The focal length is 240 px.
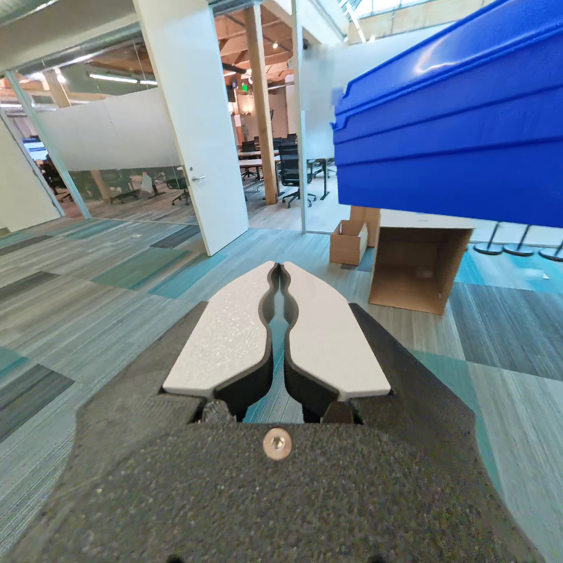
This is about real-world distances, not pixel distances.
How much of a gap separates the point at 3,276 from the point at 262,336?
182.25 inches

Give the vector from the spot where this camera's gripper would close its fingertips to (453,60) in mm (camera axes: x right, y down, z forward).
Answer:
(117, -139, 16)

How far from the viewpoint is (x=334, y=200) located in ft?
14.93

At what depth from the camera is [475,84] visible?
0.15 metres

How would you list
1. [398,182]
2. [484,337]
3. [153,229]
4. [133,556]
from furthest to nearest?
[153,229] → [484,337] → [398,182] → [133,556]

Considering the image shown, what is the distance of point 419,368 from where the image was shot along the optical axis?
7.0 cm

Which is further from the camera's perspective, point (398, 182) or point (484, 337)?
point (484, 337)

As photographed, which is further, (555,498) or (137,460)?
(555,498)

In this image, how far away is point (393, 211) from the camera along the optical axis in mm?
1784

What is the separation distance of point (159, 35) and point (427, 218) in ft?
8.45

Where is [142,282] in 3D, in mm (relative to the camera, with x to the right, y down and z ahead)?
(-1510, 11, 2557)

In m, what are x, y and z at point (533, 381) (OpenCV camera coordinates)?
(1.366, 0.539, 1.279)

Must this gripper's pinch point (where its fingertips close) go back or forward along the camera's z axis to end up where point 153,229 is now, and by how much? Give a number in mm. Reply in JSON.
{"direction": "forward", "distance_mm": 3969}

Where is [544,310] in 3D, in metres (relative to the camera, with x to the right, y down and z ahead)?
(1.889, 0.212, 1.699)

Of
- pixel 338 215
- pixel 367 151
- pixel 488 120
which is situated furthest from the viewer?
pixel 338 215

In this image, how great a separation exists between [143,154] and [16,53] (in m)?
2.25

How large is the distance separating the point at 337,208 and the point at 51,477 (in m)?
4.33

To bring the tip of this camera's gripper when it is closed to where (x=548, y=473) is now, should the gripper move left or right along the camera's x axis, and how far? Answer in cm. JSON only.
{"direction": "right", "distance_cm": 108.4}

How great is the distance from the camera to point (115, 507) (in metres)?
0.04

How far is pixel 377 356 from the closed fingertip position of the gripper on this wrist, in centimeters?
8.3

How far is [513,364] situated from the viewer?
54.06 inches

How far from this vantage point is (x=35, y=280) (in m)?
2.83

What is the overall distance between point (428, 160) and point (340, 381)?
0.21 metres

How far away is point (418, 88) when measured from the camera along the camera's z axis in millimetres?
185

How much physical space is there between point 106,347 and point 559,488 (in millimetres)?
2571

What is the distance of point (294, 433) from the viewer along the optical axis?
5.1 cm

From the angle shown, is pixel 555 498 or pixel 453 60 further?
pixel 555 498
